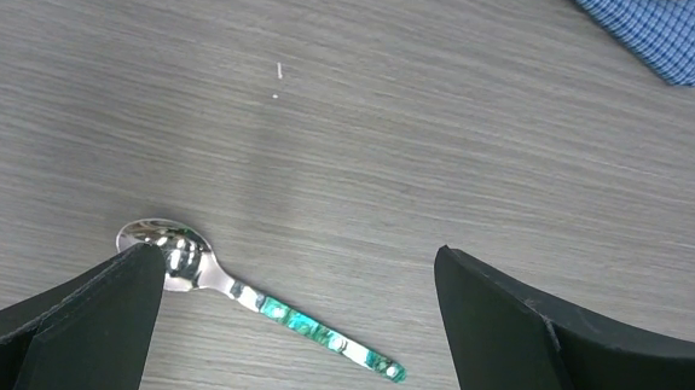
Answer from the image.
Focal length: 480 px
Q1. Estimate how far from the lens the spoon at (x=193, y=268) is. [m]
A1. 0.294 metres

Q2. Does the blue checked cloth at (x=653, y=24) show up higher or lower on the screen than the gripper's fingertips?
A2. higher

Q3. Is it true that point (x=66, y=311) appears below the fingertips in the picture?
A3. yes

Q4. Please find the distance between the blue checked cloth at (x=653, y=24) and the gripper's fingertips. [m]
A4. 0.369 metres

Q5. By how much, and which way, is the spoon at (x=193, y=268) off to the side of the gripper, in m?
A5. left by 0.068 metres

